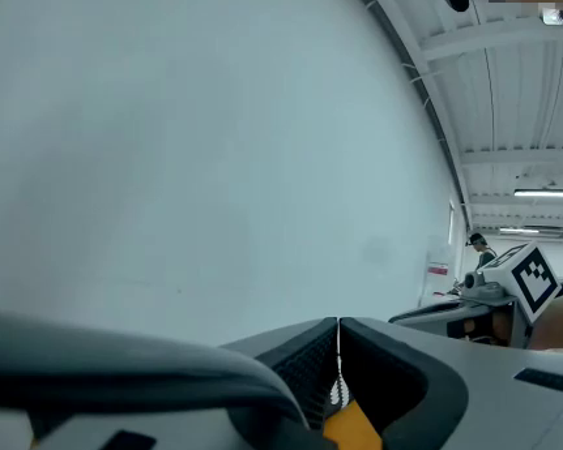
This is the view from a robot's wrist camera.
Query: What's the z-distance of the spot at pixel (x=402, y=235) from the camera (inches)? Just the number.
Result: 46.1
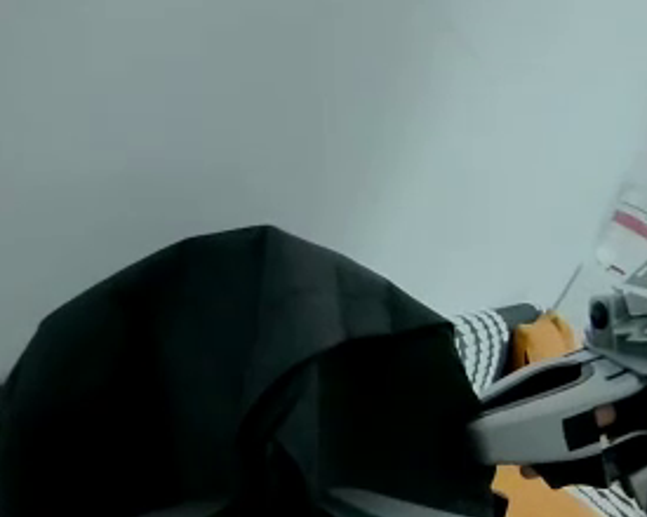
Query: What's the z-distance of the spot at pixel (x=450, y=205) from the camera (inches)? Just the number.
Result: 15.7
